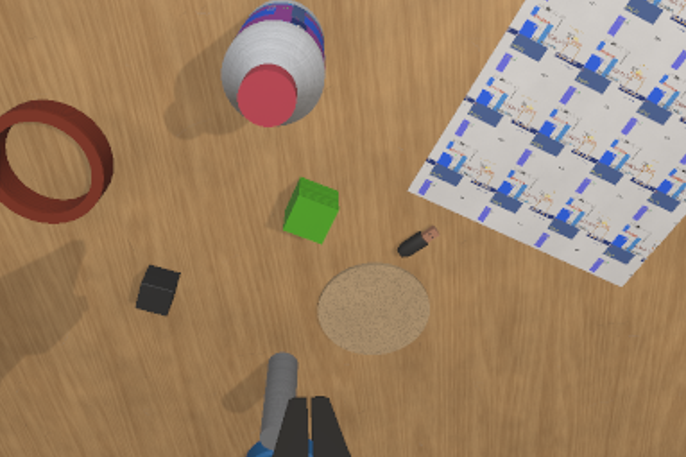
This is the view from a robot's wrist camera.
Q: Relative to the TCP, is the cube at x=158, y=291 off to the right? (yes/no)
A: no
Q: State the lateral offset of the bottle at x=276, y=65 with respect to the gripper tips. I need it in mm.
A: left: 11 millimetres
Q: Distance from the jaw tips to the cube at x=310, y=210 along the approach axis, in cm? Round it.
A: 29 centimetres
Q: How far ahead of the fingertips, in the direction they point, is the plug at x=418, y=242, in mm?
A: 301 millimetres
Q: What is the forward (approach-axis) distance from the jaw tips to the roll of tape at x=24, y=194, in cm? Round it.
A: 32 centimetres
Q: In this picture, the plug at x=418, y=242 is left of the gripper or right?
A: right
